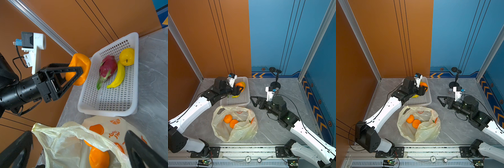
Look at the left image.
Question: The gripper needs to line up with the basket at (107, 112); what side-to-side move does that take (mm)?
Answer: 100 mm to the right

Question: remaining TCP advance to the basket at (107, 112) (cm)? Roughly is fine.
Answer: ~18 cm

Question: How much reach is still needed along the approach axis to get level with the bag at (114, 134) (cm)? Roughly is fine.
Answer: ~10 cm

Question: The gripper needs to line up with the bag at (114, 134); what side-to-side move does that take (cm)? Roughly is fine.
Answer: 10 cm to the right

